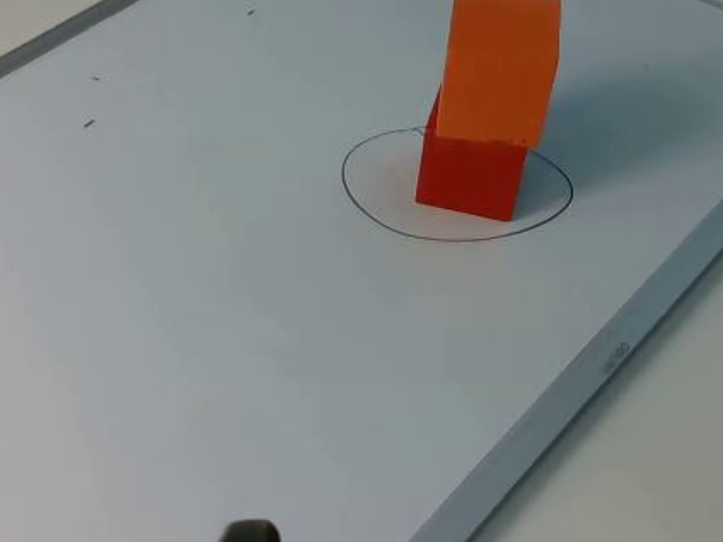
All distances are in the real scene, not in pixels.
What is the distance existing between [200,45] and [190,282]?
0.192m

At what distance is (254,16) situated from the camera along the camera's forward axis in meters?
0.652

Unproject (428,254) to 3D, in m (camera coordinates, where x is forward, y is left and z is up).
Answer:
(0.516, -0.033, 0.008)

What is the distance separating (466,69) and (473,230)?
8.8cm

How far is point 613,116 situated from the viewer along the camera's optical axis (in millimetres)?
593

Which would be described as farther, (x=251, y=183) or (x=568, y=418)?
(x=251, y=183)

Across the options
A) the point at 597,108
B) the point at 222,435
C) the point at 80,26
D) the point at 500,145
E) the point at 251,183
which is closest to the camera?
the point at 222,435

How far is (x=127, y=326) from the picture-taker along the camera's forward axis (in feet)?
1.579

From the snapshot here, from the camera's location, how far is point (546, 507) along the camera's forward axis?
429 millimetres

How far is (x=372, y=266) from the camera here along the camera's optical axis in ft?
1.672

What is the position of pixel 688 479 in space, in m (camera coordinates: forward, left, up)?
(0.439, -0.135, -0.087)

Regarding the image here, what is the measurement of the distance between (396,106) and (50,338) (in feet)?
0.771

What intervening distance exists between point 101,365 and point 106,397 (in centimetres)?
1.8

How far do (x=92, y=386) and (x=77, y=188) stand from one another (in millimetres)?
130

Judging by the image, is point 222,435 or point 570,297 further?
point 570,297

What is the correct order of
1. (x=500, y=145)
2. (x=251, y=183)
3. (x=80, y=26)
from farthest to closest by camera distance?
(x=80, y=26) → (x=251, y=183) → (x=500, y=145)

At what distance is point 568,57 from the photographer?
630mm

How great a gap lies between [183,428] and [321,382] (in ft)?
0.209

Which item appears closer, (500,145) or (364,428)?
(364,428)

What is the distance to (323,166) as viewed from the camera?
558 mm

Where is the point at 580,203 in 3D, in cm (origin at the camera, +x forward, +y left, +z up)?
(54.4, -11.3, 3.5)

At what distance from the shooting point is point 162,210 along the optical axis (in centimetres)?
53.3

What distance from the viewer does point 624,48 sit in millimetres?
637
